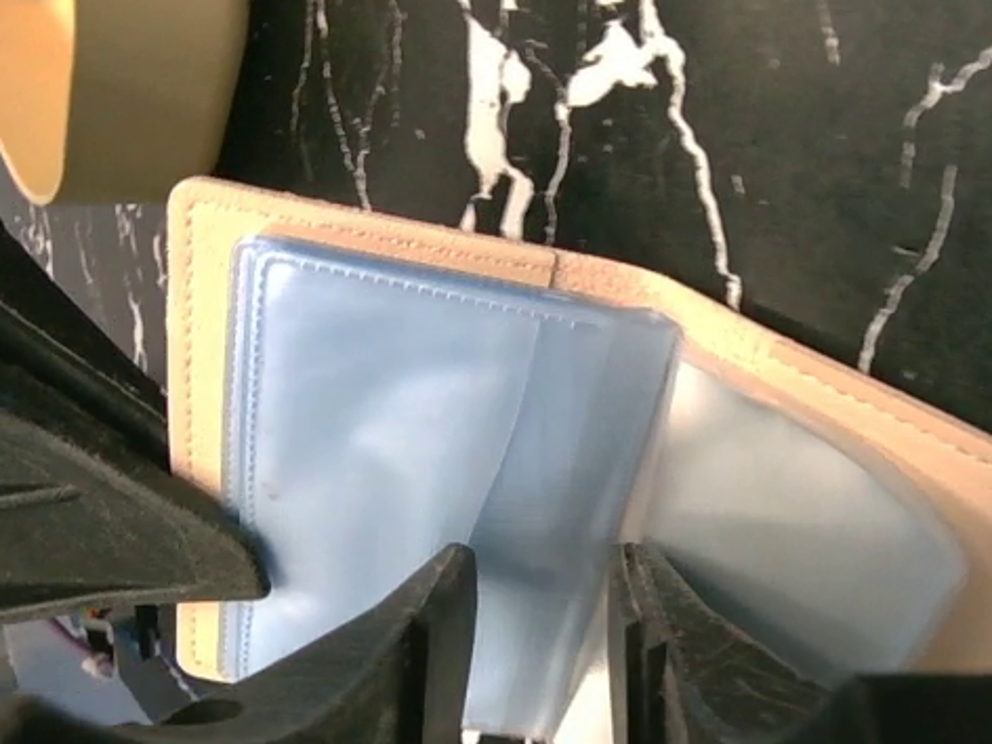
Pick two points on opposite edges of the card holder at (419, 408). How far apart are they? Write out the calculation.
Actual span ≈ 6.7 cm
Edge pixels: (223, 450), (617, 531)
Apparent span = √((617 - 223)² + (531 - 450)²) = 402 px
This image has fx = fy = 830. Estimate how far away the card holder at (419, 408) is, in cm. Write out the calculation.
Distance from the camera = focal length · actual span / apparent span = 830 · 6.7 / 402 = 13.8 cm
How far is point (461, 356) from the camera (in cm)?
12.8
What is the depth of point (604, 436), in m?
0.134
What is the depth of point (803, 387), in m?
0.117
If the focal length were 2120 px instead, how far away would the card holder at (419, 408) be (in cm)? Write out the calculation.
Distance from the camera = focal length · actual span / apparent span = 2120 · 6.7 / 402 = 35.3 cm
